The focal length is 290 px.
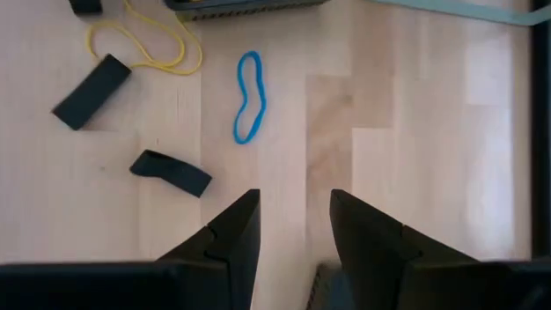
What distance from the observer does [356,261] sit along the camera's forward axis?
0.083m

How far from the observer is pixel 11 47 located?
0.199 metres

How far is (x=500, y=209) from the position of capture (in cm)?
32.9

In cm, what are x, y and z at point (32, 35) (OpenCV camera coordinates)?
(-17.6, -8.6, 20.2)

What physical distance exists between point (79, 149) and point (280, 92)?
0.542 ft

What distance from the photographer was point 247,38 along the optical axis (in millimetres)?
247

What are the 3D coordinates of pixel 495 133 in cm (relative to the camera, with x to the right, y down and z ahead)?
(25.1, -2.5, 32.7)

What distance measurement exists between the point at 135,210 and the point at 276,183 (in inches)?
4.61

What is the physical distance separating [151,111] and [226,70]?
0.070 metres

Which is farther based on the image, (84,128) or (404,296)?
(84,128)

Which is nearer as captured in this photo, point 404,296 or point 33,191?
point 404,296

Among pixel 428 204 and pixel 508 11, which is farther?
pixel 508 11

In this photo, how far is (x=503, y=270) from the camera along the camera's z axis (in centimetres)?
3.7

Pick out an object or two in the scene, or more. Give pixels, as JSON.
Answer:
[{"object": "yellow rubber band", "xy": [179, 53]}]

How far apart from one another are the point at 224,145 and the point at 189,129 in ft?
0.101

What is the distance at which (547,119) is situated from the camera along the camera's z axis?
329 mm

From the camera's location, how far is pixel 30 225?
20.2 centimetres

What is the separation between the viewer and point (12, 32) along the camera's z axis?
0.653 feet
